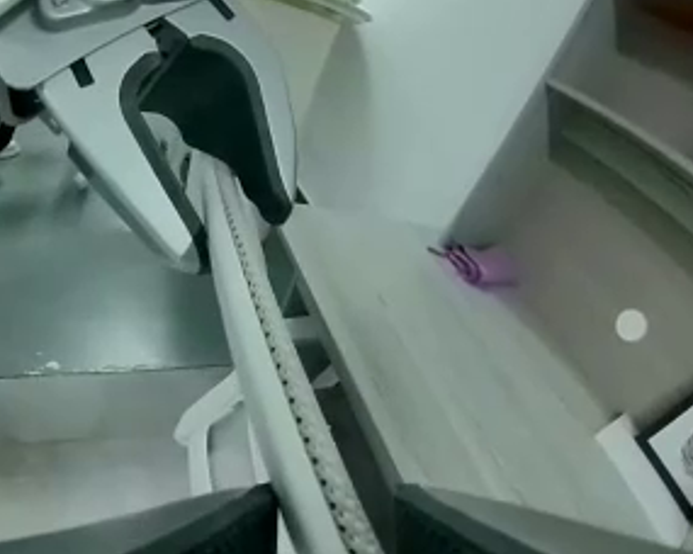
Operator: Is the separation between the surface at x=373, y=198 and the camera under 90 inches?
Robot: Yep
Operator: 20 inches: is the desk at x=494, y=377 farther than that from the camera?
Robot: Nope
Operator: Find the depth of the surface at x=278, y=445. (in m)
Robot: Approximately 0.101 metres.
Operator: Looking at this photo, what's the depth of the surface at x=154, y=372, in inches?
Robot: It's roughly 28.8 inches from the lens.
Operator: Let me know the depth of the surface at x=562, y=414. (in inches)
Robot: Its depth is about 17.4 inches.
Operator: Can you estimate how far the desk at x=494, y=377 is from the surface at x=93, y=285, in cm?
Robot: I get 93.1 centimetres.
